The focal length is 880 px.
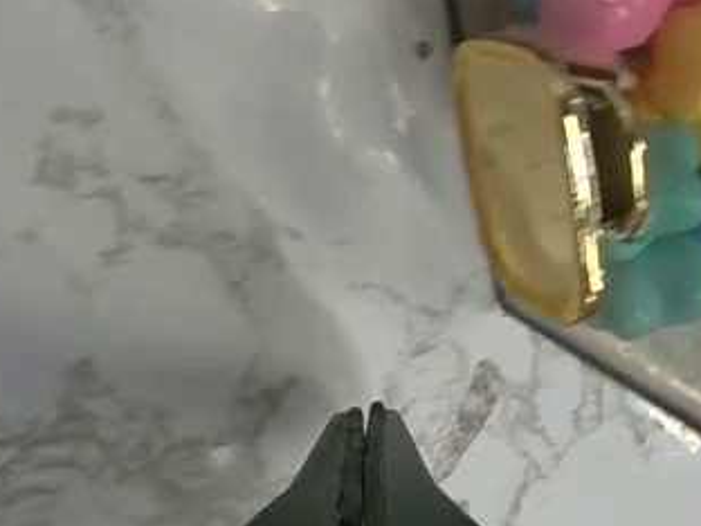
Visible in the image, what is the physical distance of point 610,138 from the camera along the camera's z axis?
0.366ft

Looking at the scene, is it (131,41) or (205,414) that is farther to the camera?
(205,414)

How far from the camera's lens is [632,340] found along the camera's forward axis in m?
0.14

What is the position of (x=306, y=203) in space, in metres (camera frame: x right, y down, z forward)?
(-0.007, -0.009, 0.143)

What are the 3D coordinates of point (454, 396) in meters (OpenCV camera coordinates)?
(0.020, 0.026, 0.168)

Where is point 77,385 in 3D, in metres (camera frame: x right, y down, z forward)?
(-0.042, 0.019, 0.135)

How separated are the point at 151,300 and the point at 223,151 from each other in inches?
0.99

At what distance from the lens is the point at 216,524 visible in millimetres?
153

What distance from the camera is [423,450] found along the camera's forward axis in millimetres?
169

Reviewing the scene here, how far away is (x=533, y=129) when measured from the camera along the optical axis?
0.11 meters

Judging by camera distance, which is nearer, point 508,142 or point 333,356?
point 508,142

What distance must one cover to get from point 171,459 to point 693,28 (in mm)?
107

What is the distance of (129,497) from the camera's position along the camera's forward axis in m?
0.14

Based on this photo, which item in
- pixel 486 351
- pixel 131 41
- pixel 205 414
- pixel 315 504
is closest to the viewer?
pixel 315 504

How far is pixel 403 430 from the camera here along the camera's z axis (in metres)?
0.13

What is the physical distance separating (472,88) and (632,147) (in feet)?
0.07

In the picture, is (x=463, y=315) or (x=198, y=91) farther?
(x=463, y=315)

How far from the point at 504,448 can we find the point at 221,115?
0.297 feet

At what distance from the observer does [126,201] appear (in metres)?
0.13

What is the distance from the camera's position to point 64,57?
0.12m

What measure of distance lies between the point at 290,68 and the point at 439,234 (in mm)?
40

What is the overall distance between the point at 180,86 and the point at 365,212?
0.122ft

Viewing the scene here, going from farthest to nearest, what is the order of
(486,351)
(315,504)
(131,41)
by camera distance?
(486,351)
(131,41)
(315,504)
